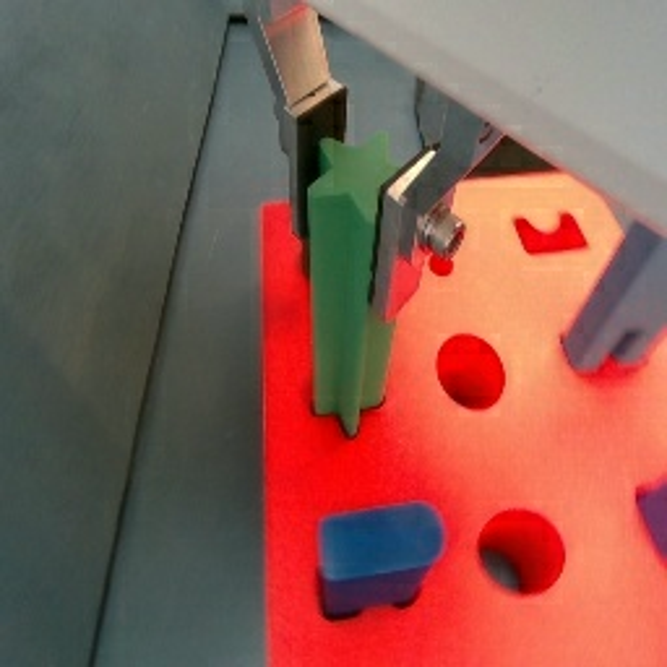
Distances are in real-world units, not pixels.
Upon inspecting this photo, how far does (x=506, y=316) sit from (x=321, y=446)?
11.6 centimetres

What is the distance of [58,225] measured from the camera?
24.1 cm

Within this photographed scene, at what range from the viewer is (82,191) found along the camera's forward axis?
259 mm

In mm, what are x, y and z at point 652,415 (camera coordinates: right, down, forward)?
(158, 29, 195)

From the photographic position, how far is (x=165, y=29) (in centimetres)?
37.2

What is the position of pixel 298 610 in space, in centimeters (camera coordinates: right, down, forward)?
(-1.1, 8.0, 15.7)

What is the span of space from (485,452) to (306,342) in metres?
0.10

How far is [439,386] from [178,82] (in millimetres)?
314

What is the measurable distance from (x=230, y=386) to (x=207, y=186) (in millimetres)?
155

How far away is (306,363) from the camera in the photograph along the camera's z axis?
0.683 feet

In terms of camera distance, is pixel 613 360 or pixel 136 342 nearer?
pixel 613 360

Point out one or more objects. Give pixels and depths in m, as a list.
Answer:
- red board [595, 452]: 0.187 m

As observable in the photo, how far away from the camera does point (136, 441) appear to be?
24.5 cm

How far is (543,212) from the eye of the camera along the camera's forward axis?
258mm

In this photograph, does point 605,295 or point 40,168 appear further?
point 40,168

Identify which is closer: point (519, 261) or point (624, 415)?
point (624, 415)

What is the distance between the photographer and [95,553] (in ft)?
0.67

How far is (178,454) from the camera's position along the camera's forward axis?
24.1 centimetres
